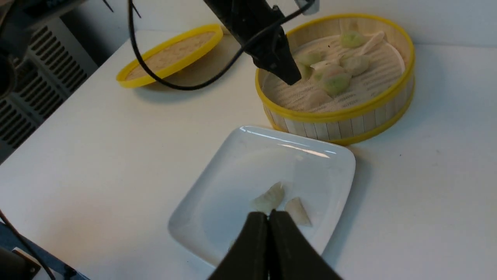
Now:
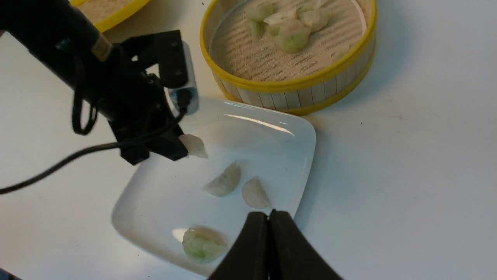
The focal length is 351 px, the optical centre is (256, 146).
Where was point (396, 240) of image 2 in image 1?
[430, 261]
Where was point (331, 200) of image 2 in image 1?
[368, 222]
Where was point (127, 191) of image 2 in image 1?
[183, 204]
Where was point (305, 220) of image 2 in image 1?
[342, 238]
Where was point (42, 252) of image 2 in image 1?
[105, 254]
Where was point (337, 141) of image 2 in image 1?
[375, 169]
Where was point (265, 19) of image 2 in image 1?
[312, 65]
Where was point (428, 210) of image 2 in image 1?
[462, 235]
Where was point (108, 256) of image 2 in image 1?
[162, 259]
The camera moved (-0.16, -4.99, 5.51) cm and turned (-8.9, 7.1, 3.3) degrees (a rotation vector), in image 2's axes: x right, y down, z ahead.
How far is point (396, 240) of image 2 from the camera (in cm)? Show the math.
Same point in image 1: (430, 261)
Lens distortion: small
Corrected for the turn = (430, 261) rotated by (8.9, -7.1, -3.3) degrees = (378, 191)
Shift in y = 191 - 240 = -49 px
Pixels from centre = 191 - 146 = 45 px
Depth = (focal length · move down - pixels from centre · move ahead) / shift = (351 · (-4.99) - 45 · 5.51) / (-49) = (-1751.49 - 247.95) / (-49) = -1999.44 / (-49) = 40.8 cm
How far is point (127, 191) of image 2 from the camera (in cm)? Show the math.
Same point in image 1: (183, 204)
Lens distortion: small
Corrected for the turn = (183, 204) rotated by (8.9, -7.1, -3.3) degrees = (140, 155)
Shift in y = 155 - 191 = -36 px
Pixels from centre = 155 - 146 = 9 px
Depth = (focal length · move down - pixels from centre · move ahead) / shift = (351 · (-4.99) - 9 · 5.51) / (-36) = (-1751.49 - 49.59) / (-36) = -1801.08 / (-36) = 50.0 cm
